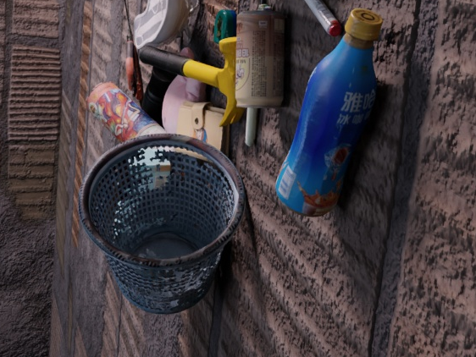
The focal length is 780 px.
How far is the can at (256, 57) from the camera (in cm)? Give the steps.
Edge pixels: (261, 8), (259, 108)
True size ≈ 12.1 cm
Size in pixels = √((261 − 259)² + (108 − 8)²) = 100 px
Depth = focal length × true size / size in pixels = 780 × 12.1 / 100 = 94.4 cm
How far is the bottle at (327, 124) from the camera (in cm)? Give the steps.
Edge pixels: (369, 9), (300, 213)
True size ≈ 20.7 cm
Size in pixels = √((369 − 300)² + (213 − 9)²) = 215 px
Depth = focal length × true size / size in pixels = 780 × 20.7 / 215 = 75.1 cm
